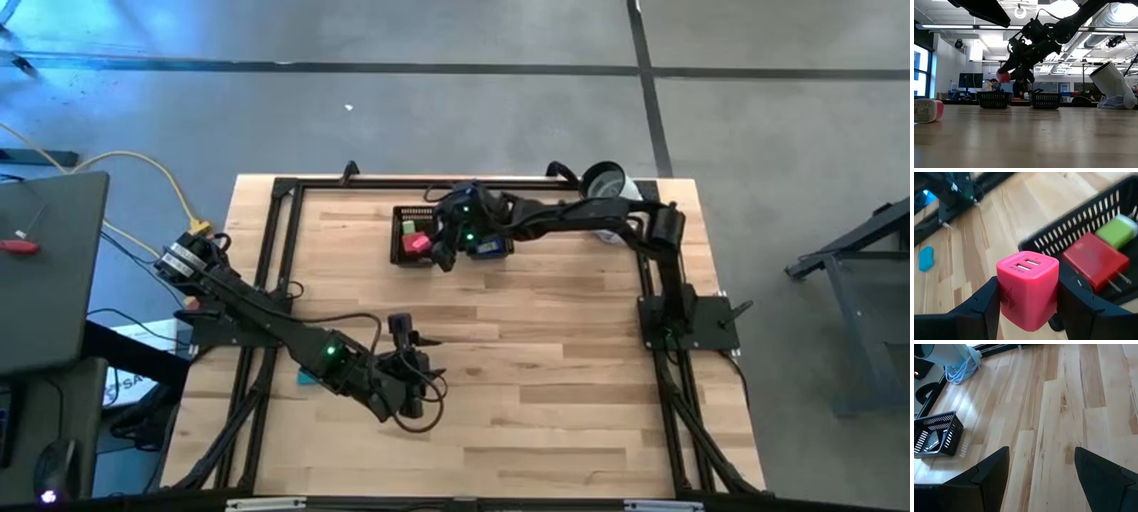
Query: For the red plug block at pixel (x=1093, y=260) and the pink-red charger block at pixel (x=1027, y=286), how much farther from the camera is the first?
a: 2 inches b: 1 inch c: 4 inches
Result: c
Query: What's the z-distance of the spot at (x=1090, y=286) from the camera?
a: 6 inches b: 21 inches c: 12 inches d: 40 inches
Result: a
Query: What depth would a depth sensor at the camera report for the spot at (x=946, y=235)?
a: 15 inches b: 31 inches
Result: a
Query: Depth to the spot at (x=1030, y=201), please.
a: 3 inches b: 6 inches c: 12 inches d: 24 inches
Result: c
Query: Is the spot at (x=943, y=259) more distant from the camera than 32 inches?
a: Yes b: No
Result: b
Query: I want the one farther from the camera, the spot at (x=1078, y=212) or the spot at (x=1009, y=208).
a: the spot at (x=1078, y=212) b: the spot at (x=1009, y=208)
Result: b
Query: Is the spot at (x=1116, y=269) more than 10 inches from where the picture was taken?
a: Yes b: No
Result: b
